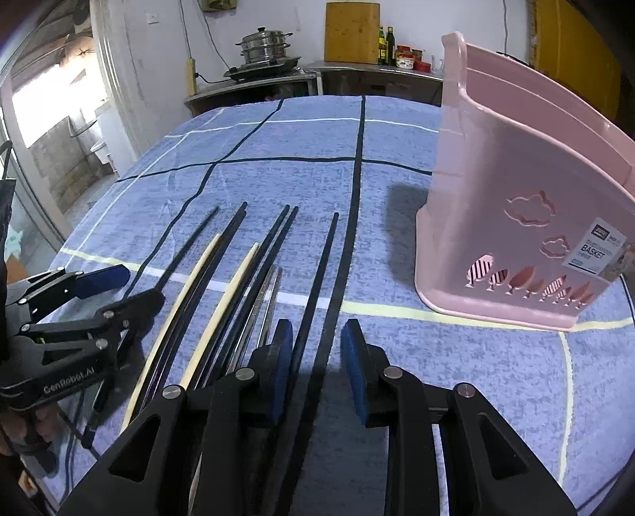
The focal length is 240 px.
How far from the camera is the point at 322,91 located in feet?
3.067

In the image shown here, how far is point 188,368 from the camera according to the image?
0.118m

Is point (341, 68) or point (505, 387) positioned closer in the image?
point (505, 387)

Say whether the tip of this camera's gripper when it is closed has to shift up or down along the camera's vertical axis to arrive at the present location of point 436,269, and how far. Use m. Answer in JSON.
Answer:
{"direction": "up", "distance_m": 0.035}

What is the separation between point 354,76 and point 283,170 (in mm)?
1302

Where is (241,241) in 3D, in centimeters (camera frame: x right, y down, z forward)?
(-5.5, -1.9, 17.5)

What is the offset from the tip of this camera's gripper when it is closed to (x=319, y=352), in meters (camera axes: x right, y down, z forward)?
(0.001, 0.007, -0.009)

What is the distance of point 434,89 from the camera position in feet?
3.410

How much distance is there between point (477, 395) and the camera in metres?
0.060

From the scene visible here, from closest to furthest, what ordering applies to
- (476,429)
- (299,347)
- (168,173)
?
(476,429) < (299,347) < (168,173)

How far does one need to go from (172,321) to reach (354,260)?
0.125 m

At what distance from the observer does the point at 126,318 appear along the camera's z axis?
11.3 cm

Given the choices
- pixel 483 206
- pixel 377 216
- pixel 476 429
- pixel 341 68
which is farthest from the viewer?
pixel 341 68

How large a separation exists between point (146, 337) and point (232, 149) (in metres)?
0.257

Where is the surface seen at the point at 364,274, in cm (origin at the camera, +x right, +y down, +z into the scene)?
(3.0, 0.5, 14.7)

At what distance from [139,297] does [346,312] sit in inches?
5.17

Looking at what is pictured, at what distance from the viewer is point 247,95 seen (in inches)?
42.17

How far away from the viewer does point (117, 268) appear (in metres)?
0.153

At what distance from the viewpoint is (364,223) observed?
6.83 inches

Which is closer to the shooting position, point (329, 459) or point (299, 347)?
point (329, 459)

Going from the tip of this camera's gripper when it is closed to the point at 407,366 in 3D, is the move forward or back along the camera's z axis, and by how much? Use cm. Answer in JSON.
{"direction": "back", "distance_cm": 2.0}

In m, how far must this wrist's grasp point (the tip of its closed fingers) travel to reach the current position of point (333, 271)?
0.042

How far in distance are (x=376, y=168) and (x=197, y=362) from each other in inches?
8.54

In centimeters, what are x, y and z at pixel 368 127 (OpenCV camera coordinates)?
(7.2, -19.3, 29.2)

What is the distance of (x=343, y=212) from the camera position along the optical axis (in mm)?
184

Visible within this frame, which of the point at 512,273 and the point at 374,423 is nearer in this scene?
the point at 374,423
